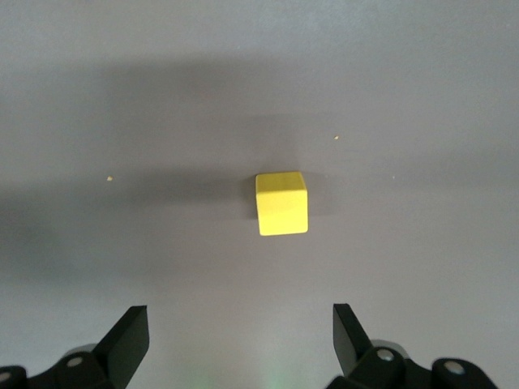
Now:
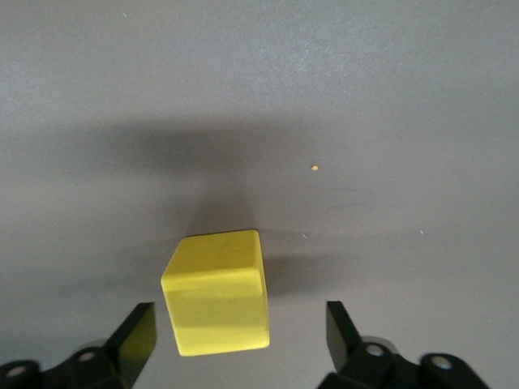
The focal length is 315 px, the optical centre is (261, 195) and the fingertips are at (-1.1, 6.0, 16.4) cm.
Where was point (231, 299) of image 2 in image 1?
[290, 205]
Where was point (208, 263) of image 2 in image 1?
[278, 187]
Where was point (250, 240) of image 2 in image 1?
[298, 176]
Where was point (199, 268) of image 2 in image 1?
[274, 189]
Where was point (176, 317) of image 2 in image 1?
[261, 213]
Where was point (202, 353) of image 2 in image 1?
[271, 234]
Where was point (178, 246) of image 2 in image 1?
[256, 178]
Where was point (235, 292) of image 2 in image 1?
[293, 202]
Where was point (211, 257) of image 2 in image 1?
[278, 184]
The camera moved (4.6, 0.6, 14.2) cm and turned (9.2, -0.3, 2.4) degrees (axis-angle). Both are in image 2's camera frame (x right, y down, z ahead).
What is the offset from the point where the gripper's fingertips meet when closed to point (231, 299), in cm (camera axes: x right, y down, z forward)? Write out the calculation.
Same point in image 1: (290, 205)
Lens distortion: small
Without the rotation = (290, 205) rotated by (-9.2, 0.3, -2.4) degrees = (294, 255)
Shift in x = 294 - 231 = 63 px
Pixels from centre = 294 - 261 = 33 px
Depth = (focal length * move right - pixels from centre * move ahead) / shift = (315 * 4.6 - 33 * 14.2) / 63 = (1449 - 468.6) / 63 = 980.4 / 63 = 15.6 cm
Right of the camera = (x - centre x) * depth / focal length = (231 - 261) * 15.6 / 315 = -1.5 cm
Down from the camera = (y - centre y) * depth / focal length = (299 - 195) * 15.6 / 315 = 5.2 cm
Offset = (right, down, depth) - fingertips = (-1.5, 5.2, 15.6) - (-1.1, 6.0, 16.4) = (-0.4, -0.8, -0.8) cm
If I closed now, would that point be between the fingertips? yes
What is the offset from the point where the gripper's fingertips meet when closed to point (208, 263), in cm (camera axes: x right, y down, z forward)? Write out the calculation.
Same point in image 1: (278, 187)
Lens distortion: small
Without the rotation = (278, 187) rotated by (-9.2, 0.3, -2.4) degrees = (281, 237)
Shift in x = 281 - 208 = 73 px
Pixels from centre = 281 - 261 = 20 px
Depth = (focal length * move right - pixels from centre * move ahead) / shift = (315 * 4.6 - 20 * 14.2) / 73 = (1449 - 284) / 73 = 1165 / 73 = 16.0 cm
Right of the camera = (x - centre x) * depth / focal length = (208 - 261) * 16.0 / 315 = -2.7 cm
Down from the camera = (y - centre y) * depth / focal length = (263 - 195) * 16.0 / 315 = 3.5 cm
Offset = (right, down, depth) - fingertips = (-2.7, 3.5, 16.0) - (-1.1, 6.0, 16.4) = (-1.6, -2.5, -0.4) cm
If I closed now, would that point be between the fingertips? no
